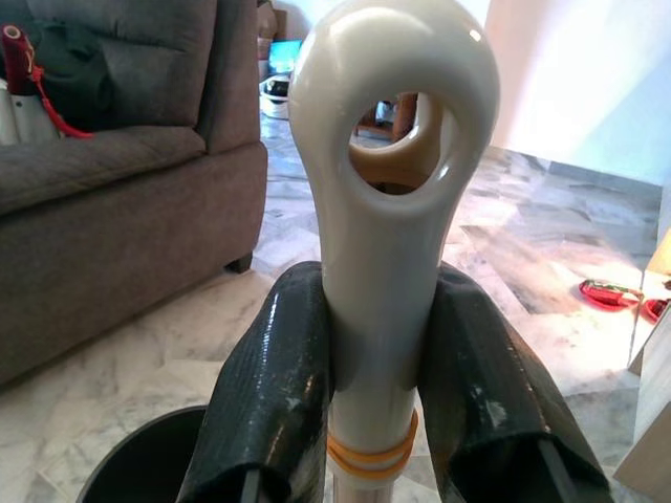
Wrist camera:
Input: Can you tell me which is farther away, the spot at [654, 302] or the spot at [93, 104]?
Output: The spot at [654, 302] is the farther one.
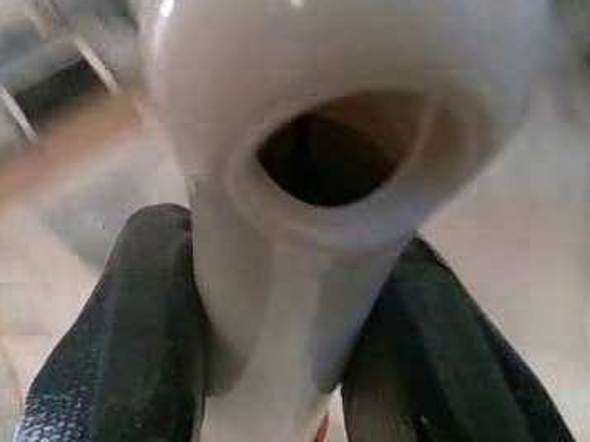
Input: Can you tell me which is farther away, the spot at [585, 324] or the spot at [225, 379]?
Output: The spot at [585, 324] is the farther one.
